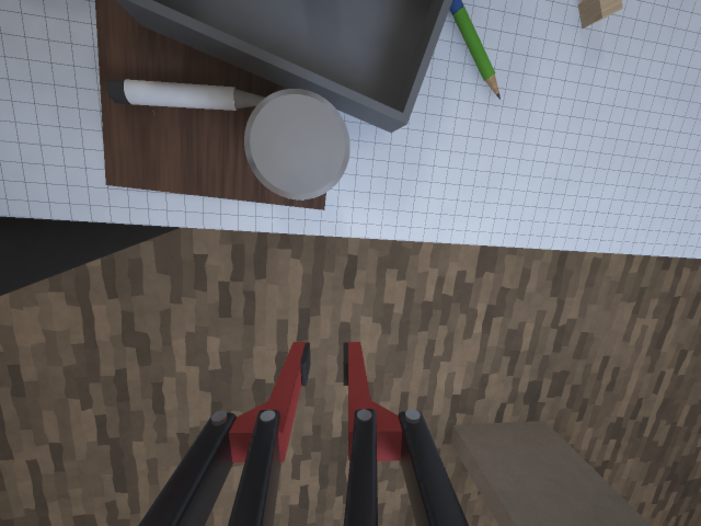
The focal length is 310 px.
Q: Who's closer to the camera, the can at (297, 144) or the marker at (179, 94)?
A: the can
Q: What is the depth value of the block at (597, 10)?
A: around 29.9 centimetres
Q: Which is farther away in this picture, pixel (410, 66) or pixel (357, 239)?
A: pixel (357, 239)
